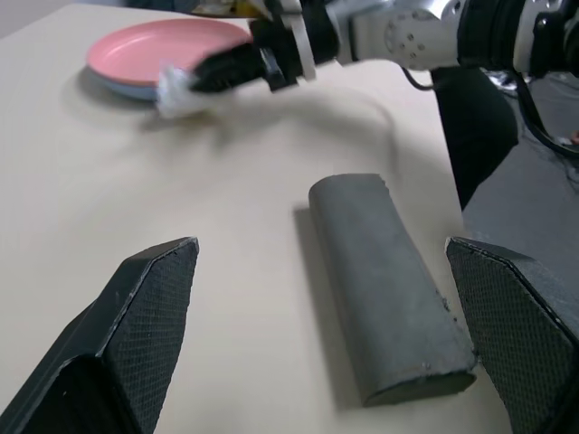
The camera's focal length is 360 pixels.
Can you see whether pixel <187, 205> or pixel <329, 141> is farther from the camera?
Pixel <329, 141>.
Work out how much farther pixel <308, 42> lies from the camera than pixel <436, 319> does. No need to be exact.
About 0.13 metres.
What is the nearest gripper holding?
Nothing
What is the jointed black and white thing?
A robot arm
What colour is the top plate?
Pink
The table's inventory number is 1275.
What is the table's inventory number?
The table's inventory number is 1275.
As seen in the photo, which lies farther from the camera: the light blue plate at pixel <118, 85> or pixel <123, 48>?
Pixel <123, 48>.
